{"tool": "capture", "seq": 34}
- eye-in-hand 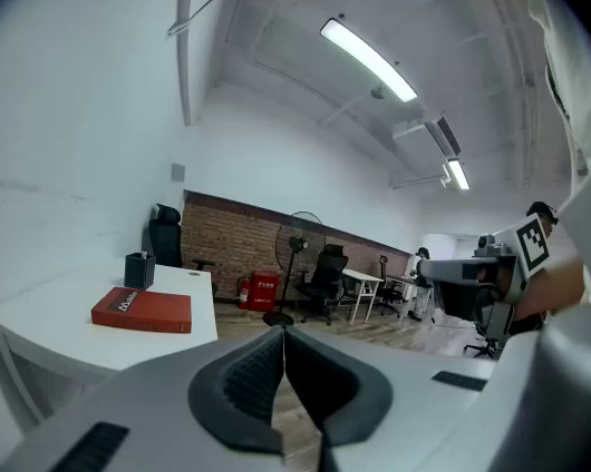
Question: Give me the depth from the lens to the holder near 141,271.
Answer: 0.43 m.

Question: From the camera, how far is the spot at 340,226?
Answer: 2.88 m.

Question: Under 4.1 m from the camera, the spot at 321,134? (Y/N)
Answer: Y.

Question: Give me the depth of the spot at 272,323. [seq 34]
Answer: 1.86 m.

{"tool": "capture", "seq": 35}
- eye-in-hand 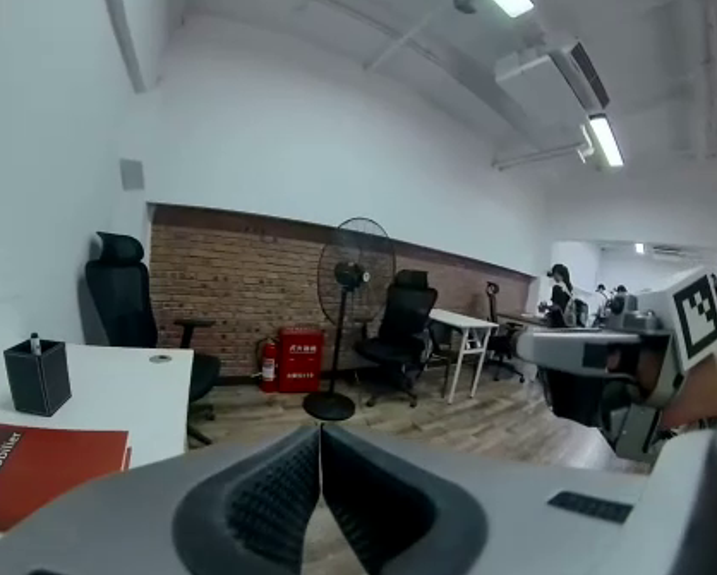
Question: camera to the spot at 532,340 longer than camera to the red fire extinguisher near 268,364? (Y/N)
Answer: N.

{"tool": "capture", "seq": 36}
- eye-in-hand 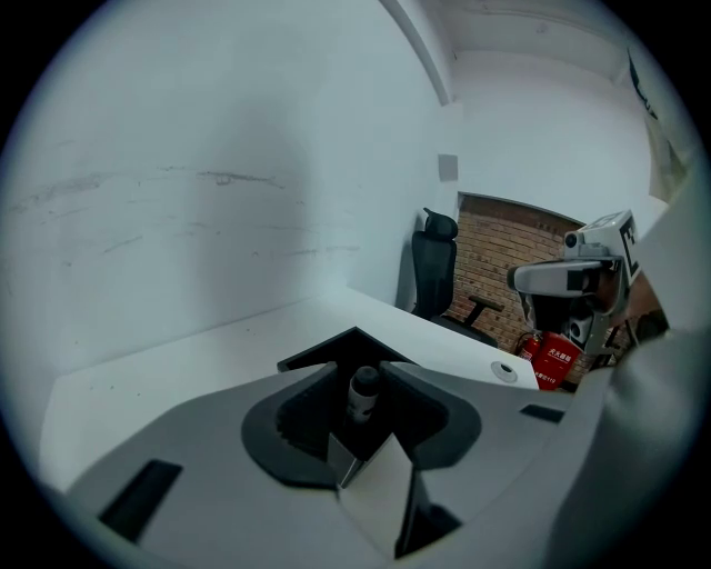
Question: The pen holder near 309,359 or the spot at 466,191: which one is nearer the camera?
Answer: The pen holder near 309,359.

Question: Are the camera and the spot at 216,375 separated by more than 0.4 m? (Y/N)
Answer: N.

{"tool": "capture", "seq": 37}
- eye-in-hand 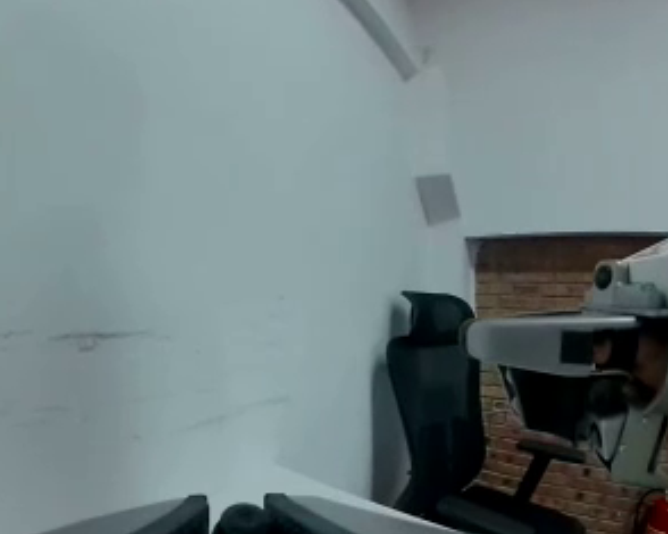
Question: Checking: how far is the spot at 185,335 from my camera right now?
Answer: 0.45 m.

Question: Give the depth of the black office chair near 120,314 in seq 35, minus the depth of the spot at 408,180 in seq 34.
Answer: -2.38 m.

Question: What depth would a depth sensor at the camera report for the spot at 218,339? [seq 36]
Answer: 0.25 m.

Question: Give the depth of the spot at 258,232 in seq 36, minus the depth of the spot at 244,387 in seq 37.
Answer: -0.25 m.

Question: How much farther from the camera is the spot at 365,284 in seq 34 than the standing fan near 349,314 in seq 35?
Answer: 0.54 m.

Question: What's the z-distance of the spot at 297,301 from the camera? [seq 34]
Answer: 2.65 m.

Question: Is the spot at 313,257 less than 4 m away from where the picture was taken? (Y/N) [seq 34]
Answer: Y.

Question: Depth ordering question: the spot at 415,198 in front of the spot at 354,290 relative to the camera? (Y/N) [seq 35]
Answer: N.

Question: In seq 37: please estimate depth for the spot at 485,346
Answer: 0.21 m.

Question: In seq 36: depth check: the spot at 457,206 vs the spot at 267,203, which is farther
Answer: The spot at 457,206.

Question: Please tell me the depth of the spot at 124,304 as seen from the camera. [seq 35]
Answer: 1.02 m.

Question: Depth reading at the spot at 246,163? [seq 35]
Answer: 1.68 m.

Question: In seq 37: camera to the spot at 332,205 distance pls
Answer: 0.86 m.

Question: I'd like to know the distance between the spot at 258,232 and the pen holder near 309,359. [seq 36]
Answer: 0.29 m.

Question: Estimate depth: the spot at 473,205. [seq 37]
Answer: 1.52 m.

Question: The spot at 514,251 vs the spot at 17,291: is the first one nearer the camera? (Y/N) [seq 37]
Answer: N.

